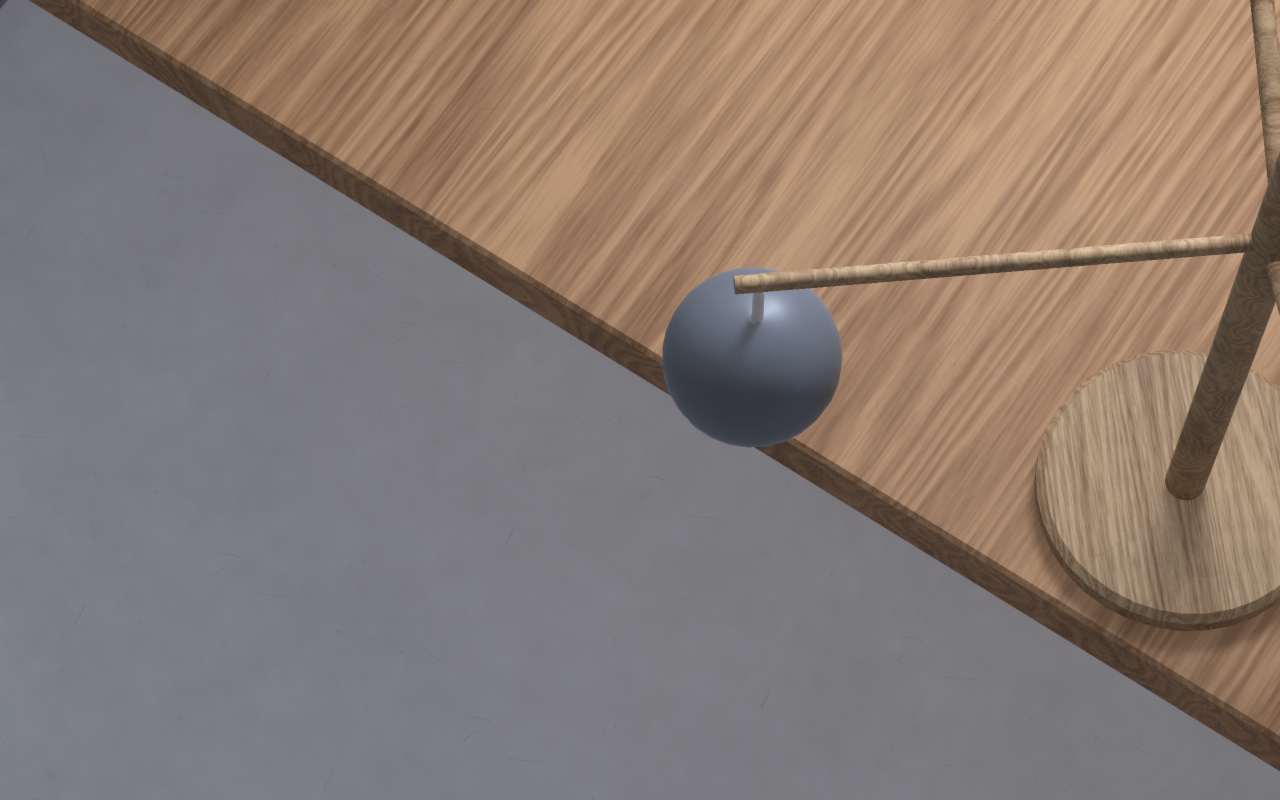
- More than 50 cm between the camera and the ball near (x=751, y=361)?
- Yes.
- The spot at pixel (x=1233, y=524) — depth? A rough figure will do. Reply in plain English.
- It's roughly 126 cm from the lens.
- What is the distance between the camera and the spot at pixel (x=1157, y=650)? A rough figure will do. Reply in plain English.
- Looks like 126 cm.
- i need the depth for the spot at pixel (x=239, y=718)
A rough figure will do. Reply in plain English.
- I'd say 207 cm.
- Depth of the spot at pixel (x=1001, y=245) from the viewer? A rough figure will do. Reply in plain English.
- It's roughly 133 cm from the lens.
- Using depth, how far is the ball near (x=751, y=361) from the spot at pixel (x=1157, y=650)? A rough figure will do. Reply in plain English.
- I get 26 cm.
